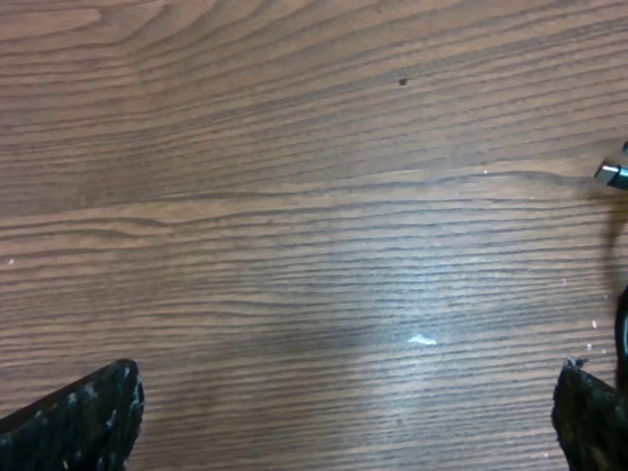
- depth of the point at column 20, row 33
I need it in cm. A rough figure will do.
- 26 centimetres.
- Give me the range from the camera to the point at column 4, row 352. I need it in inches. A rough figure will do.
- 8 inches.
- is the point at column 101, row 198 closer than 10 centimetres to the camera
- No.
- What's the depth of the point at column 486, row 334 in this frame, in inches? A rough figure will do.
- 7 inches.
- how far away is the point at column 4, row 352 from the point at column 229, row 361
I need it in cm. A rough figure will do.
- 10 centimetres.
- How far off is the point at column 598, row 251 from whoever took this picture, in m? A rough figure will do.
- 0.19 metres.
